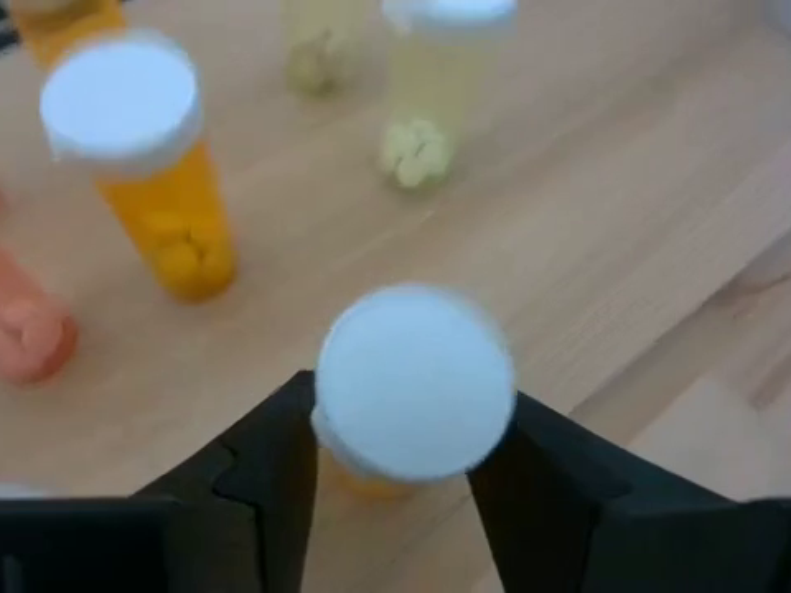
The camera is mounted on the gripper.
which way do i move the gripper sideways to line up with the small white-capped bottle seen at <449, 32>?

right

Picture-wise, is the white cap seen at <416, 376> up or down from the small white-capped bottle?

down

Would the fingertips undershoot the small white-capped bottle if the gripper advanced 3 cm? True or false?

false

